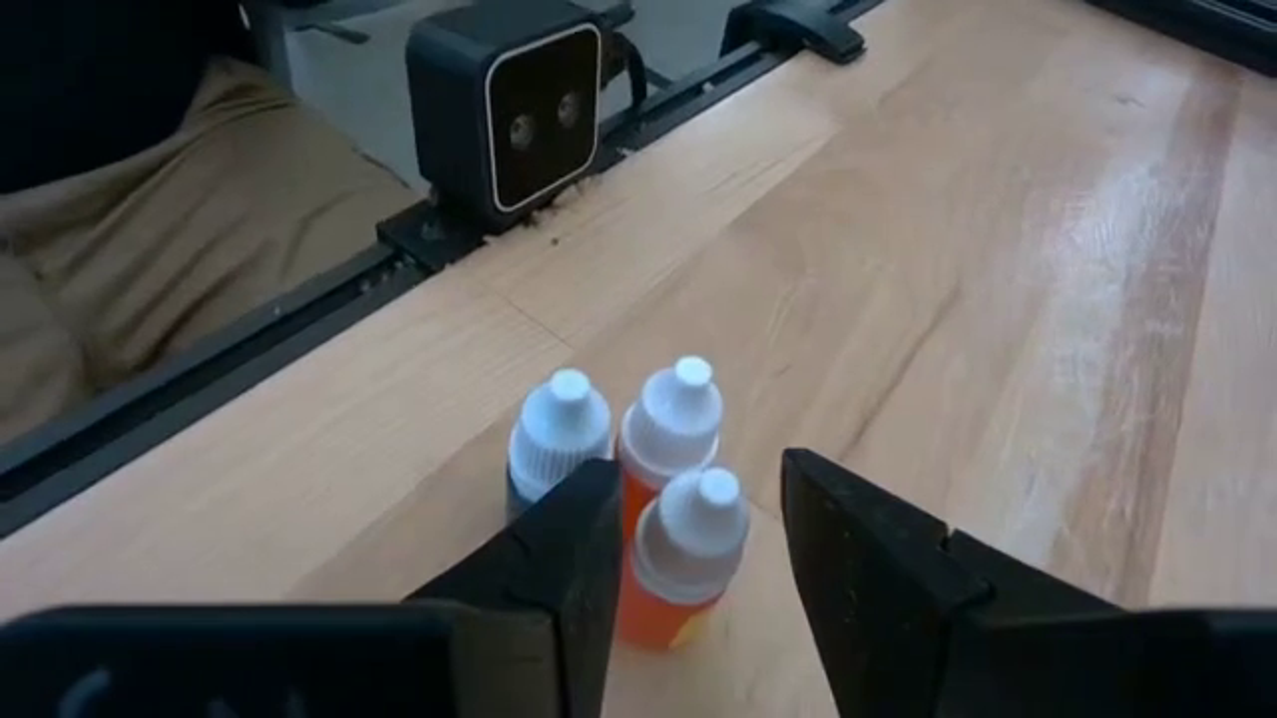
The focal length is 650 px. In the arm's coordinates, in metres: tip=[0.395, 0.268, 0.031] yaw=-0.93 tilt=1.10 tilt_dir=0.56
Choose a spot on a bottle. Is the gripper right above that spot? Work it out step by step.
Bottle: pixel (685, 551)
Spot straight below the gripper: (704, 473)
Gap right in the picture ≈ -0.005 m
Gap up in the picture ≈ -0.016 m
Picture right, in the arm's axes = (cos(yaw), sin(yaw)) = (cos(-0.93), sin(-0.93)) = (0.598, -0.802)
Picture up, in the arm's axes = (-sin(yaw), cos(yaw)) = (0.802, 0.598)
Move = gap right · picture right + gap up · picture up = -0.005 · (0.598, -0.802) + (-0.016) · (0.802, 0.598) = (-0.016, -0.006) m
Goal = tip + move = (0.395, 0.268) + (-0.016, -0.006) = (0.379, 0.262) m
Length of the move = √((-0.016)² + (-0.006)²) = 0.017 m
Lined up (within 0.02 m)? 0.017 < 0.02, so yes
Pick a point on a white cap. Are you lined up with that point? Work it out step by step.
White cap: pixel (671, 421)
Spot straight below the gripper: (704, 473)
Gap right in the picture ≈ -0.007 m
Gap up in the picture ≈ 0.004 m
Picture right, in the arm's axes = (cos(yaw), sin(yaw)) = (cos(-0.93), sin(-0.93)) = (0.598, -0.802)
Picture up, in the arm's axes = (-sin(yaw), cos(yaw)) = (0.802, 0.598)
Move = gap right · picture right + gap up · picture up = -0.007 · (0.598, -0.802) + 0.004 · (0.802, 0.598) = (-0.001, 0.008) m
Goal = tip + move = (0.395, 0.268) + (-0.001, 0.008) = (0.394, 0.276) m
Length of the move = √((-0.001)² + 0.008²) = 0.008 m
Lined up (within 0.02 m)? 0.008 < 0.02, so yes
